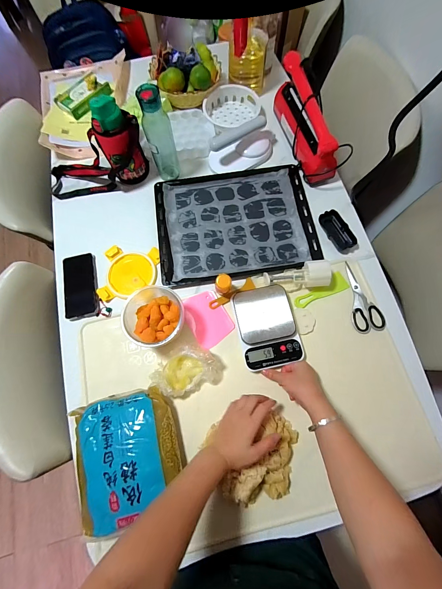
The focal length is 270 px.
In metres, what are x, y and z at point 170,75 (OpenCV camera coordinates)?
(-0.137, -0.593, 0.724)

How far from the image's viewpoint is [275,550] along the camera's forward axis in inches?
18.71

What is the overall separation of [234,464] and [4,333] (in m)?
0.541

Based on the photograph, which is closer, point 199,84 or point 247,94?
point 199,84

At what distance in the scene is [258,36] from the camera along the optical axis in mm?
726

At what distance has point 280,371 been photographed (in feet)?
1.877

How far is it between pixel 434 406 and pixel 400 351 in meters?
0.121

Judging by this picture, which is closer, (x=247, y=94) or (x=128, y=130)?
(x=128, y=130)

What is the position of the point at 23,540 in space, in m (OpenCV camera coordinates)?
(-0.805, 1.000, 1.087)

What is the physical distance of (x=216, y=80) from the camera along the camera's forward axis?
2.564ft

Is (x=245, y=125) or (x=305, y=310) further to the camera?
(x=245, y=125)

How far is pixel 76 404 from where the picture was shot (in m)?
0.574

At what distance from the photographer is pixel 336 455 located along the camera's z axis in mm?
405

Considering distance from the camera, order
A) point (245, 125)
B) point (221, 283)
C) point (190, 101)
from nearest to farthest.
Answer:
point (221, 283) → point (245, 125) → point (190, 101)

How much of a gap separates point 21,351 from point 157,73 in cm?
83.2

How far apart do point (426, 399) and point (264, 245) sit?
485mm

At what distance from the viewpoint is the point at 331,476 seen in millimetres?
402

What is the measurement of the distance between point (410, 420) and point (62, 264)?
86.5 cm

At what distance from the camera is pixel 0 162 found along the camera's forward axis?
0.662 metres

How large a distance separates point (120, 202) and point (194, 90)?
383 mm

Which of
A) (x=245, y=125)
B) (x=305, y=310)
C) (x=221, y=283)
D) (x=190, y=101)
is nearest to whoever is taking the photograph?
(x=221, y=283)

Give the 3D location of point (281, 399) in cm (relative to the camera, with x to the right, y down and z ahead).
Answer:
(13.1, 22.7, 57.9)

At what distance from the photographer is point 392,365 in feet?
1.934
